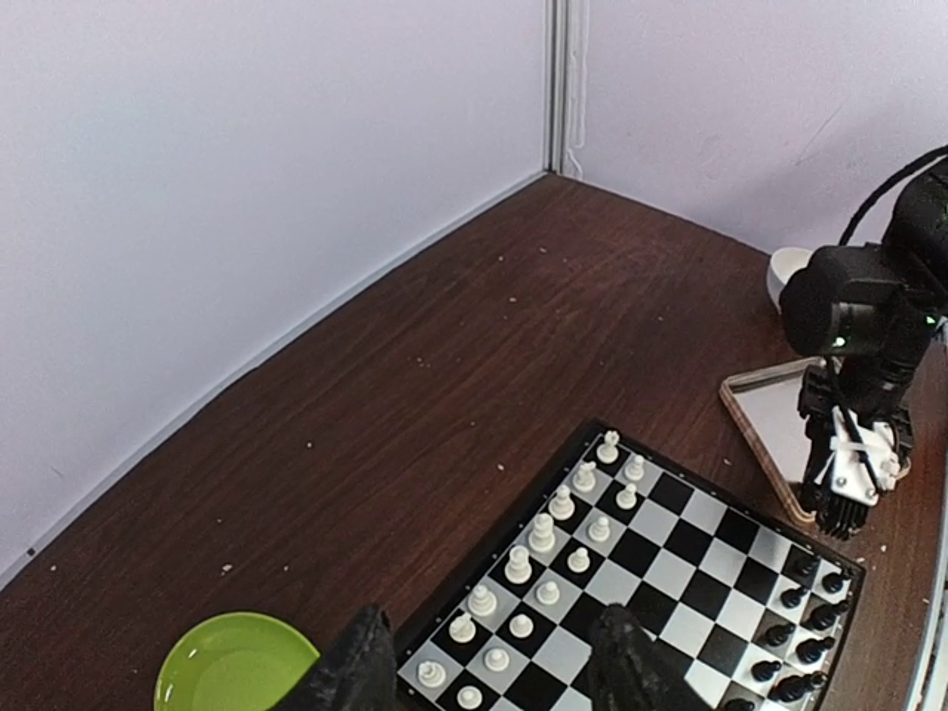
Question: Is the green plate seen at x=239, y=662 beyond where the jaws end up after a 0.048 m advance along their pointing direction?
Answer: Yes

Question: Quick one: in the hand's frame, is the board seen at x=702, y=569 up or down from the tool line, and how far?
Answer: Shift 186 mm down.

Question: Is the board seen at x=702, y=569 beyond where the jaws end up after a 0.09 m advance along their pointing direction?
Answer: Yes

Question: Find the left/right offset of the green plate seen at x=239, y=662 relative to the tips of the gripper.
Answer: I'd say 186 mm left.

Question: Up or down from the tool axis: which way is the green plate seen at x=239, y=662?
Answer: Move the gripper down.

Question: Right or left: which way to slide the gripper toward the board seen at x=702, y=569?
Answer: Right, as far as I can tell.

